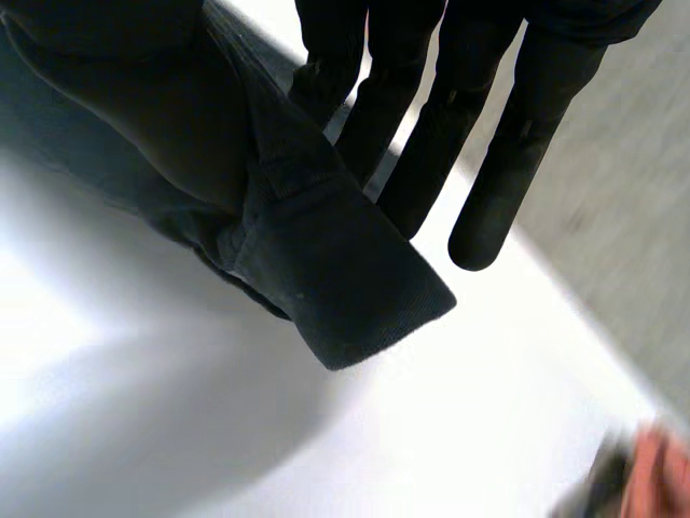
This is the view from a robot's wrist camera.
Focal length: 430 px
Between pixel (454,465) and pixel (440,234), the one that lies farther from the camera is pixel (440,234).
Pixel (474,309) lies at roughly 42.5 cm from the camera.
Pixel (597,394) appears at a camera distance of 44.8 cm.
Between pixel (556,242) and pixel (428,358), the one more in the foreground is pixel (428,358).
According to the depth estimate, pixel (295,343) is 28.9 cm from the camera.
